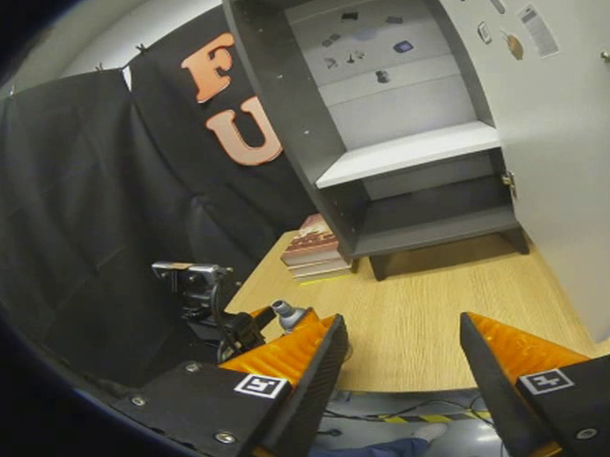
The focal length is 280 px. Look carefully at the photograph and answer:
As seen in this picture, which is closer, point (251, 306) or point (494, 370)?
point (494, 370)

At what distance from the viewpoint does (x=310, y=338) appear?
12.8cm

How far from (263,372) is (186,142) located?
43.43 inches

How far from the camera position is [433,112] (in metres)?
0.691

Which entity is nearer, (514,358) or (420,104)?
(514,358)

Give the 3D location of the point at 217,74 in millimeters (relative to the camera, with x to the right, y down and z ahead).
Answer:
(-403, -640, 866)

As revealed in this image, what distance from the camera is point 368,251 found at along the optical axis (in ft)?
2.159

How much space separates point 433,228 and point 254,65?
57.9cm

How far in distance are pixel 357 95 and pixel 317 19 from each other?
1.074ft

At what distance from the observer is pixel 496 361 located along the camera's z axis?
3.02 inches

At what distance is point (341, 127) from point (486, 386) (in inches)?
32.82

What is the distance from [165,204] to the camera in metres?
1.116

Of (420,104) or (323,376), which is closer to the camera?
(323,376)

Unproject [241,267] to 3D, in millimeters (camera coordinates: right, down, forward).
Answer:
(-322, 211, 1322)

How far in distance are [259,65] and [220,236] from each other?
35.43 inches

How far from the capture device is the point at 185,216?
3.779 ft

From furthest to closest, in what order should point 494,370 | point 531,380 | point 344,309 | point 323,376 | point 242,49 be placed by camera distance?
point 344,309, point 242,49, point 323,376, point 494,370, point 531,380

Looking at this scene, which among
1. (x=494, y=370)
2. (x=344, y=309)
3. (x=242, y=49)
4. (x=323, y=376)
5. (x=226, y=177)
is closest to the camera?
(x=494, y=370)

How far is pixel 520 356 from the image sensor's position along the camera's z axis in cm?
7.3

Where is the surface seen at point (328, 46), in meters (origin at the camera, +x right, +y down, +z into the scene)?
(0.011, -0.594, 0.648)

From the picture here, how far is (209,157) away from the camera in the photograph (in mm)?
1028

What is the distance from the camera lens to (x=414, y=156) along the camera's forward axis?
0.520 metres

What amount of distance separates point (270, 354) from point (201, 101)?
110.6 cm
